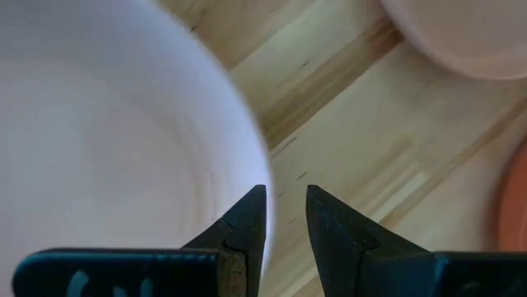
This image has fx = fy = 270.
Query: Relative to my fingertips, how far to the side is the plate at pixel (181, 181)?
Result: left 52 millimeters
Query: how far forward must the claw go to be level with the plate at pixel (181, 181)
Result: 23 millimeters
